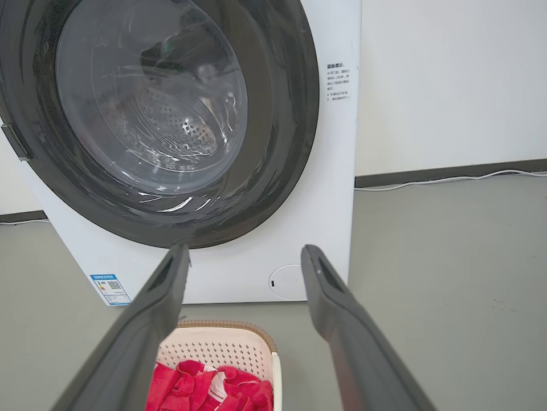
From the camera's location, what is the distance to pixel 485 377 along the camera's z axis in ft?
1.495

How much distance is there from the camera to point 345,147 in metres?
0.443

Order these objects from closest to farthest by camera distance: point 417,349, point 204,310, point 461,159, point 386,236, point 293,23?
point 293,23
point 417,349
point 204,310
point 386,236
point 461,159

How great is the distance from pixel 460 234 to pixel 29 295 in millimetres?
1272

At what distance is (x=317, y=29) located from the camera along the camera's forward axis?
0.368 m

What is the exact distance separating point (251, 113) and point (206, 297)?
43.0 centimetres

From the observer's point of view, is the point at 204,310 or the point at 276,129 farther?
the point at 204,310

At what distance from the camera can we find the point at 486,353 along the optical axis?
0.491 meters

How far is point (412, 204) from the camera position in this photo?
94.2 cm

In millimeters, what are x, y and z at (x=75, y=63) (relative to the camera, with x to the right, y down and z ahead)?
(-287, -209, 391)

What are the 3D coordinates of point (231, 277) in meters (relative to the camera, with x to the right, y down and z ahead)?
(-0.091, 0.155, 0.589)

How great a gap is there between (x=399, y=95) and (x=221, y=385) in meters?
0.926

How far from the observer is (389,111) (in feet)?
3.118

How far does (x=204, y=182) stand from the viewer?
1.528 ft

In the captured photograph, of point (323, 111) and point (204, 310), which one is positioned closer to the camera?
point (323, 111)

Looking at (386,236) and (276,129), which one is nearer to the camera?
(276,129)

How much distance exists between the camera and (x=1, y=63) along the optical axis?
1.156ft

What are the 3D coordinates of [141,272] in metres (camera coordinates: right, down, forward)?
(-0.291, 0.148, 0.587)

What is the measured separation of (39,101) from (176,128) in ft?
0.684

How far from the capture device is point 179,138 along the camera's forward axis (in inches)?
18.39

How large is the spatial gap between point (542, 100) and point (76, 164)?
1262 mm

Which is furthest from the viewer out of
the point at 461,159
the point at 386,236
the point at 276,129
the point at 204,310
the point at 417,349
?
the point at 461,159

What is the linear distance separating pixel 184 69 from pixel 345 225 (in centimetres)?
35.7
